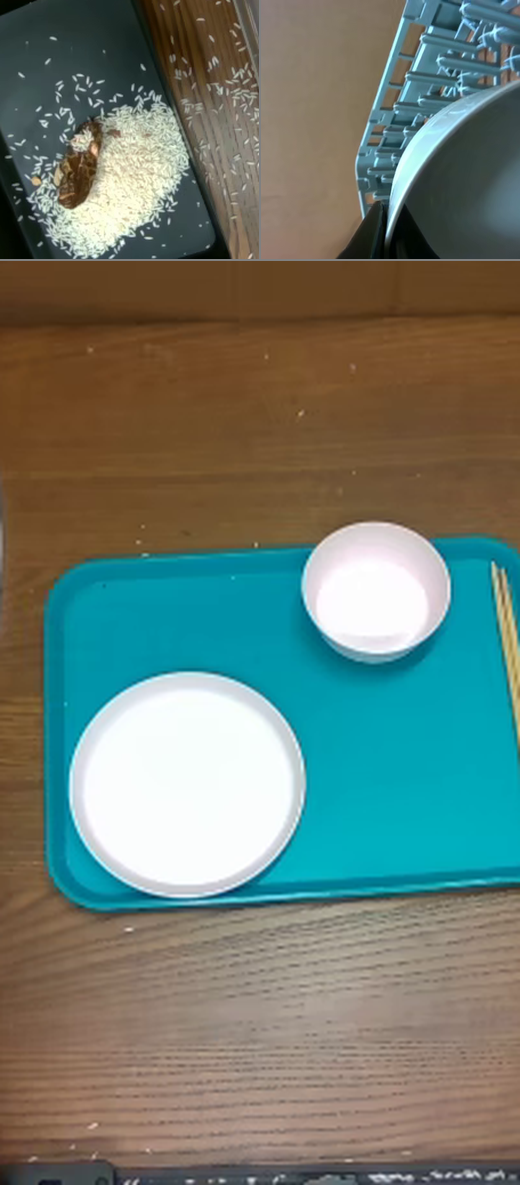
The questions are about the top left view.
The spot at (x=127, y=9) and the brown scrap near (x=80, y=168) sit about 13.1 cm from each other.
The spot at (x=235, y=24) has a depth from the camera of 28.0 cm.
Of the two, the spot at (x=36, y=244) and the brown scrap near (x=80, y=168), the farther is the spot at (x=36, y=244).
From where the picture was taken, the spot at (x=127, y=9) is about 28.9 cm away.
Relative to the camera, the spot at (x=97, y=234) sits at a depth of 33.3 cm.
